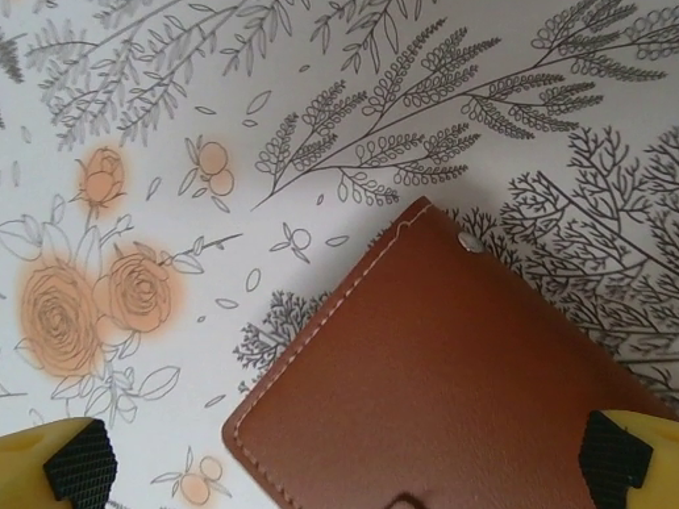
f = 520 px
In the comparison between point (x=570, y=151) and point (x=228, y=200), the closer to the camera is point (x=570, y=151).
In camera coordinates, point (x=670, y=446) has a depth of 2.9 inches.
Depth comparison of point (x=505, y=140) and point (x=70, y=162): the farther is point (x=70, y=162).
